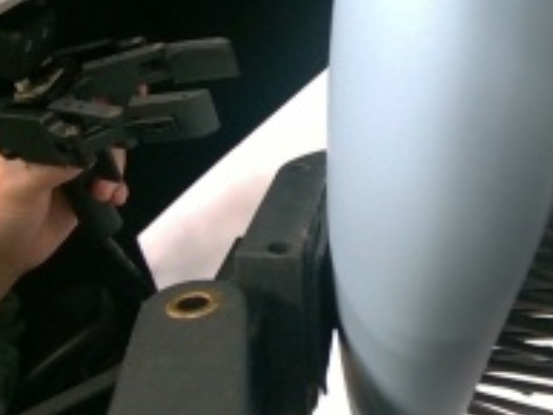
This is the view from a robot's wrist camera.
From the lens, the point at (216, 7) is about 1159 mm away.
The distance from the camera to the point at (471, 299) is 63 mm.
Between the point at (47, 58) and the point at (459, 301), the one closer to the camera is the point at (459, 301).
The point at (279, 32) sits 1218 mm from the camera.
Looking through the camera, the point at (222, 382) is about 64 mm away.
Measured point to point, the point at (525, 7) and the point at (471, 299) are 31 mm apart.
